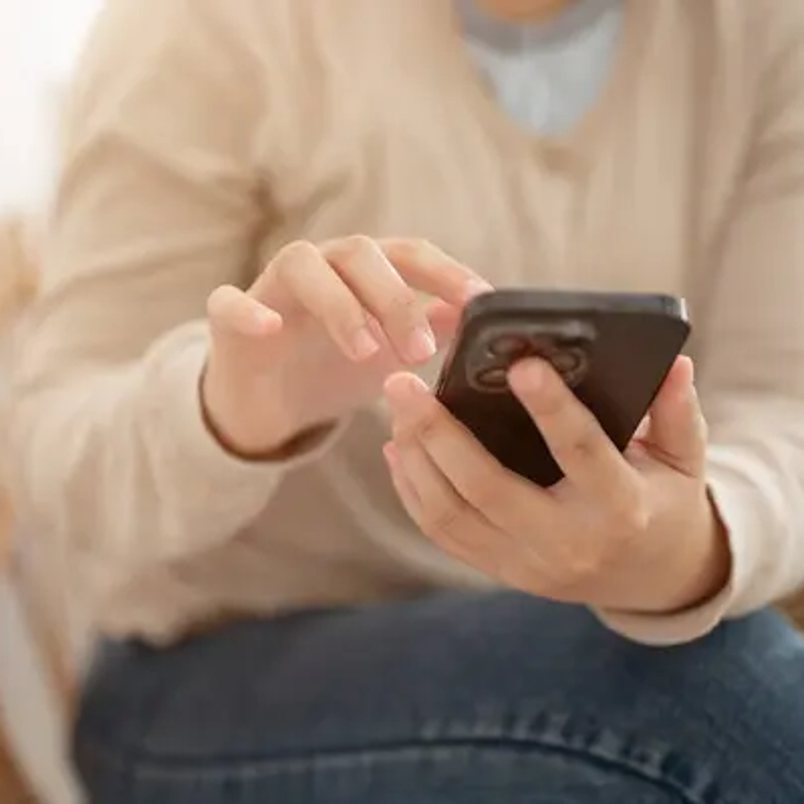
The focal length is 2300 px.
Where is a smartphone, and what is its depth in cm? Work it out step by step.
Position in the image: (577, 351)
Endpoints: (440, 399), (688, 327)
Span in pixels = √((688 - 440)² + (399 - 327)²) = 258 px
True span ≈ 8.2 cm
Depth = focal length × true span / span in pixels = 2300 × 8.2 / 258 = 73.1 cm
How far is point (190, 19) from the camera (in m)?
0.965
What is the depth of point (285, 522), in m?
1.000
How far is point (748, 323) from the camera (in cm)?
103.4
